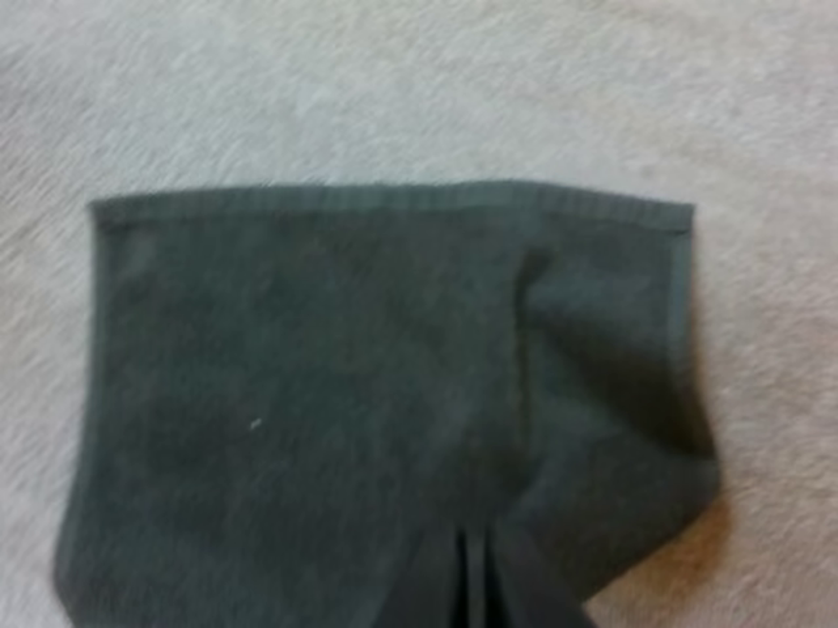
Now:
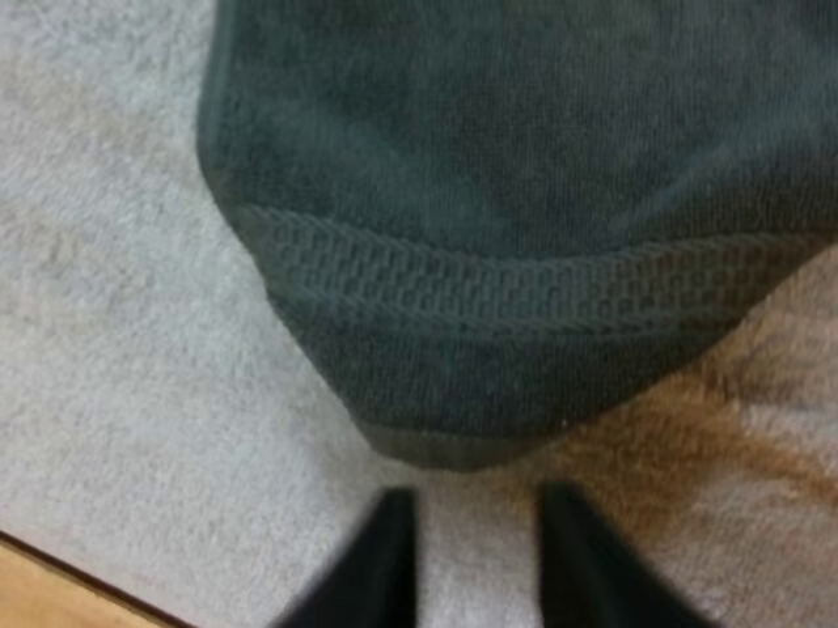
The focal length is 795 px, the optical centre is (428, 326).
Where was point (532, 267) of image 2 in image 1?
out of view
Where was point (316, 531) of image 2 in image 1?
out of view
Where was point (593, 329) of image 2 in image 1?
out of view
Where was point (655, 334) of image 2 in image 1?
out of view
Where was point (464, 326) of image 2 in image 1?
out of view
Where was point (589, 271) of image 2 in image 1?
out of view
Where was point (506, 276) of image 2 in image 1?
out of view
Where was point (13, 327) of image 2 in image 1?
out of view
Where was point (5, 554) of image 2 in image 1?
out of view
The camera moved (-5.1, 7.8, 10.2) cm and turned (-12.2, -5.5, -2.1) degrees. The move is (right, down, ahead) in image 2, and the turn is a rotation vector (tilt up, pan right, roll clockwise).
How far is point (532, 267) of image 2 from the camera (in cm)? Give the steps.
Match in image 1: out of view, so can't triangulate
Estimated depth ≈ 15.7 cm
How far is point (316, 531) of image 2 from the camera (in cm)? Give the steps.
Match in image 1: out of view, so can't triangulate
Estimated depth ≈ 26.7 cm
